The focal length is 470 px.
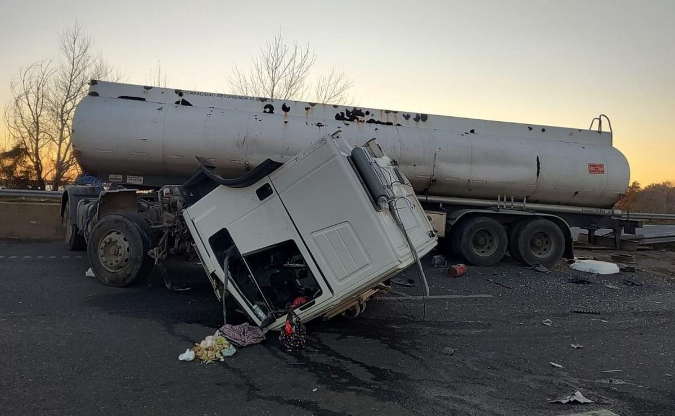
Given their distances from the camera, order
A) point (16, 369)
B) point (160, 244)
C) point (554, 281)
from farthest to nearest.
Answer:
point (554, 281) → point (160, 244) → point (16, 369)

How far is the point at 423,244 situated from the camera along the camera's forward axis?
491 centimetres

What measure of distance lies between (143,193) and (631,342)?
7.42 meters

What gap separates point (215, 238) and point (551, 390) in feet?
11.3

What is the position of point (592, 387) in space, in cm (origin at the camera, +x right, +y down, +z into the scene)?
(219, 154, 404)

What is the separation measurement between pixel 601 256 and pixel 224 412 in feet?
40.1

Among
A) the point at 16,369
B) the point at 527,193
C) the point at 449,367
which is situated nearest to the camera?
the point at 16,369

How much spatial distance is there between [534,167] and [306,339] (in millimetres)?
7715

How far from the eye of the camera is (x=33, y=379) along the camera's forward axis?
3.54 meters

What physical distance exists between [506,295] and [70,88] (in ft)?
78.4

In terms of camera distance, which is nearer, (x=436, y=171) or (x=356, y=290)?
(x=356, y=290)

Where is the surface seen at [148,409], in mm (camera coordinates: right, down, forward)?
(-1290, 1379, 3205)

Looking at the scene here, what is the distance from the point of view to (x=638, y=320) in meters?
6.35

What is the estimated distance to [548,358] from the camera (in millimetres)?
4730

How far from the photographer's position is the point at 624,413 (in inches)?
139

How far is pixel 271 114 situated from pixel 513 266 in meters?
6.24

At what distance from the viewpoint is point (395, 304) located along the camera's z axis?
643 centimetres

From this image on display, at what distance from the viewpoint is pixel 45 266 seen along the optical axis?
7.78m

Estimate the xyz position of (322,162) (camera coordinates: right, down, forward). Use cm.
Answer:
(-14, -42, 437)

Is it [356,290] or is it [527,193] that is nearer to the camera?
[356,290]

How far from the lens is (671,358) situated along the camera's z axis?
16.0 ft

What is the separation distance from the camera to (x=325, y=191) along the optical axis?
435 cm

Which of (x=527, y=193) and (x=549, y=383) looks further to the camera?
(x=527, y=193)
